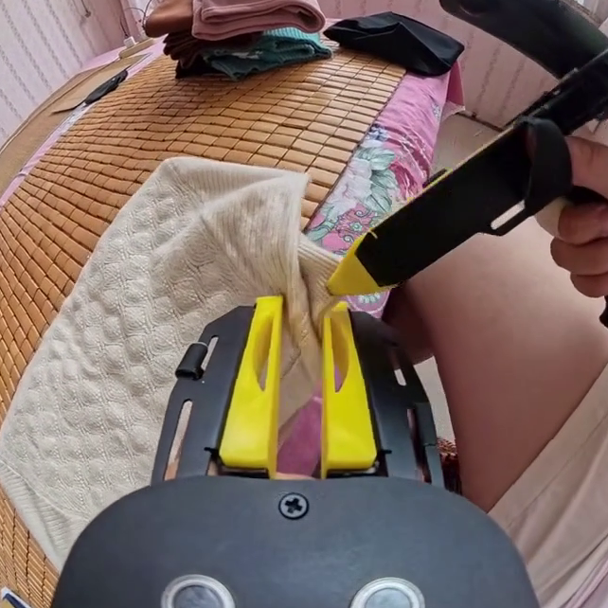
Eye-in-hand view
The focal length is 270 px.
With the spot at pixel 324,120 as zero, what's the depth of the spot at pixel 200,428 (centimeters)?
-30.4
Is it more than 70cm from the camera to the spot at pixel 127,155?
no
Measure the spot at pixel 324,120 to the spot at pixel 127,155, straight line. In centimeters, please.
38.2
